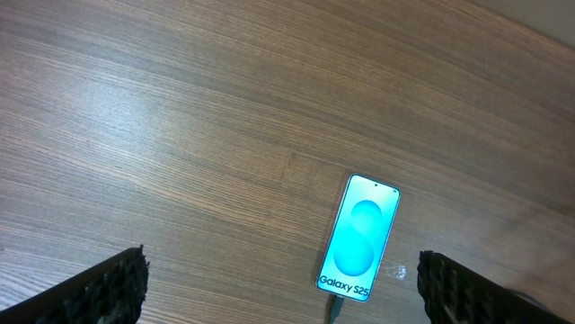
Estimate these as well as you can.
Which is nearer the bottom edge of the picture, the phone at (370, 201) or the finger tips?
The finger tips.
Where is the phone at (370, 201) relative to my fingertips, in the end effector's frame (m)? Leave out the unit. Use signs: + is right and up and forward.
0.10, -0.13, 0.23
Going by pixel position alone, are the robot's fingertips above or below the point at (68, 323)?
Above.
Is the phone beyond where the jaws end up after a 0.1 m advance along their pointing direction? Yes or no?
Yes.
